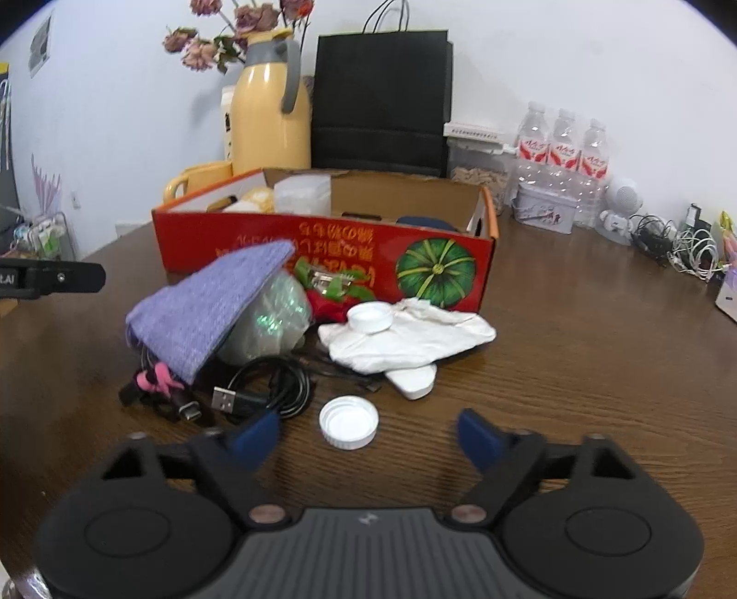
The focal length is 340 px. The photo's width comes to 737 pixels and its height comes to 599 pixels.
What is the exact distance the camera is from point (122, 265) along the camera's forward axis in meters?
0.36

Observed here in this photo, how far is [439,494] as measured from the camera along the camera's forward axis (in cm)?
14.8

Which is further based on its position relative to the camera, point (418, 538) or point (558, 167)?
point (558, 167)

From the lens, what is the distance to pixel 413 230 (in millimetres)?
234

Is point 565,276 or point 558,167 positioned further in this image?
point 558,167

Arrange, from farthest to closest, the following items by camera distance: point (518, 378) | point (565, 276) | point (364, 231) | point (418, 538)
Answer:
point (565, 276)
point (364, 231)
point (518, 378)
point (418, 538)

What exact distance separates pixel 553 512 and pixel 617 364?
24.6 cm

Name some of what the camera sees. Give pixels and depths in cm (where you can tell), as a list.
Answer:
- crumpled white cloth (415, 337): 21.5 cm
- red box (323, 267)
- bench (576, 369): 22.4 cm

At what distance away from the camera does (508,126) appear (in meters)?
0.55

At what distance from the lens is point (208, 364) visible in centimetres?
21.3

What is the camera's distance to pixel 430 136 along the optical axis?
0.52m

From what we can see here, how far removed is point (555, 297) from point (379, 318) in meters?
0.21

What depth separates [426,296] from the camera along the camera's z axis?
26.2 centimetres

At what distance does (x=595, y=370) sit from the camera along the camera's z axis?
0.22 m

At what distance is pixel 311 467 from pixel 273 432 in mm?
48

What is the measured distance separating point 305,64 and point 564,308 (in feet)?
2.35

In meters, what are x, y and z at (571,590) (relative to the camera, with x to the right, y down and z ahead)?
(0.030, 0.038, 0.033)

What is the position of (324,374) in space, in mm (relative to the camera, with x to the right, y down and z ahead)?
(-28, 26, 212)
